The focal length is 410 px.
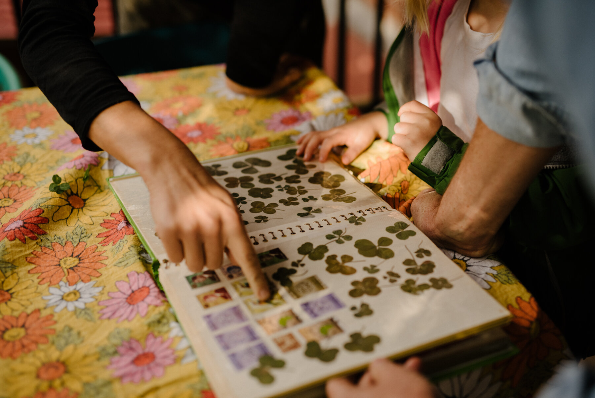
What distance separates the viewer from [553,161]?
1.78 feet

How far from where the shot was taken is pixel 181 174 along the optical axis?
1.42ft

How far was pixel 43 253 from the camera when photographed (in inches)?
21.0

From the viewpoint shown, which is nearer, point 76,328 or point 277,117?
point 76,328

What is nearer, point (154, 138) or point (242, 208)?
point (154, 138)

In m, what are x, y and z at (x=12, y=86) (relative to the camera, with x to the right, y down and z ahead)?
(-0.78, -0.31, 1.12)

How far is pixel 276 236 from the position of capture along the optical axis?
50cm

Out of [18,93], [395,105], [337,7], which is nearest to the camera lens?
[395,105]

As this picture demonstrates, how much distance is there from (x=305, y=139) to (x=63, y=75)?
374 millimetres

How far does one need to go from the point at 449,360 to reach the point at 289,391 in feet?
0.52

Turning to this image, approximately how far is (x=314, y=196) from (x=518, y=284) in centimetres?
28

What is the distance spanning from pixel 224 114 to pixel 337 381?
67 cm

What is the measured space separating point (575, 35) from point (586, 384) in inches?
9.9

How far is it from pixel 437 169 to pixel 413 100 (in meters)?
0.21

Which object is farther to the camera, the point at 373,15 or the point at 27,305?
the point at 373,15

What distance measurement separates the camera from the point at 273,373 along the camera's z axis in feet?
1.12

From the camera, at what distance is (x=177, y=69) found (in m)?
1.32

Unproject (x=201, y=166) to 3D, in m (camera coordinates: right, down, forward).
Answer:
(-0.11, -0.04, 0.46)

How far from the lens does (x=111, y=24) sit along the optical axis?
2338 millimetres

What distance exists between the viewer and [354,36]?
3.20 meters

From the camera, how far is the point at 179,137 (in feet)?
2.65

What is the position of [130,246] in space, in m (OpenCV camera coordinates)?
(-0.22, 0.06, 0.54)

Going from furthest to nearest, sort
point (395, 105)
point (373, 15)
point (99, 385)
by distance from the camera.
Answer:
point (373, 15) → point (395, 105) → point (99, 385)
